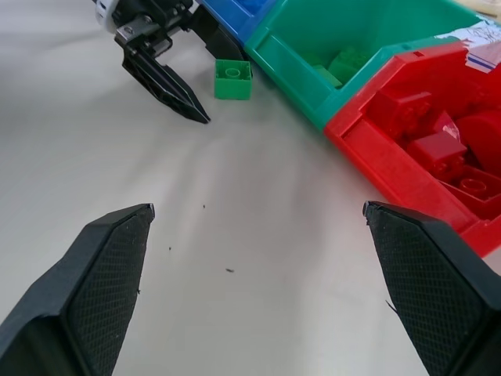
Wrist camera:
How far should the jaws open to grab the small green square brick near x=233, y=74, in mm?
29 millimeters

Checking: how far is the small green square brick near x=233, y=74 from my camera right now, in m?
0.260 meters

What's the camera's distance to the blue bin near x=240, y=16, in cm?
27.3 centimeters

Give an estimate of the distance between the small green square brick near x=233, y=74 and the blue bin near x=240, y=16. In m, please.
0.058 meters

